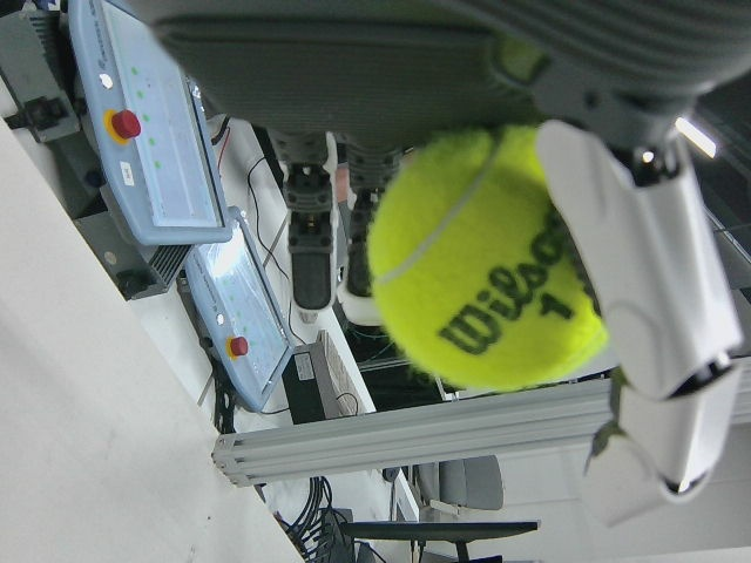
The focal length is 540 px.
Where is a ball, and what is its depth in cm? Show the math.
Location: (487, 263)
Edges: (430, 141), (515, 390)
Size in pixels = sqrt((515 - 430)**2 + (390 - 141)**2) = 263 px
Physical size ~ 5.1 cm
Distance from the camera = focal length * physical size / size in pixels = 540 * 5.1 / 263 = 10.5 cm
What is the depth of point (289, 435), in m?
0.619
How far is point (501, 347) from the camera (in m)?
0.102
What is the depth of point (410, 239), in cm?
10.3
